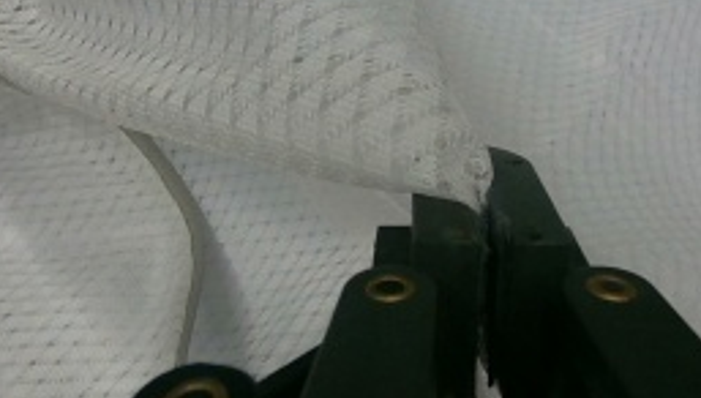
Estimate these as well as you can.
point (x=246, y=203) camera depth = 21 cm
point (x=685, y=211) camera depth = 22 cm
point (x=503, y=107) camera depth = 24 cm
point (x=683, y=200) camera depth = 22 cm
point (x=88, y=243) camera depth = 22 cm
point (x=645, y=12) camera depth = 25 cm
